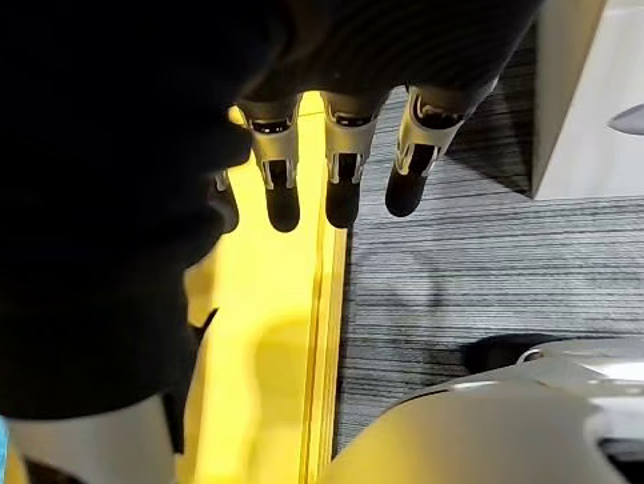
[request] is the grey floor @ (500, 272) nearer to camera compared to the surface at (355, 471)
(A) No
(B) Yes
[reply] (A) No
[request] Compare the depth of the yellow board @ (260, 352) and the surface at (386, 34); which is closer to the camera?
(A) the yellow board @ (260, 352)
(B) the surface at (386, 34)
[reply] (B) the surface at (386, 34)
[request] depth from camera for the surface at (504, 464)
(A) 0.039 m
(B) 0.130 m
(C) 0.087 m
(D) 0.058 m
[reply] (D) 0.058 m
[request] Depth to the surface at (344, 483), please.
(A) 0.015 m
(B) 0.025 m
(C) 0.039 m
(D) 0.063 m
[reply] (D) 0.063 m
[request] distance camera the surface at (362, 152)
(A) 0.144 m
(B) 0.043 m
(C) 0.079 m
[reply] (A) 0.144 m
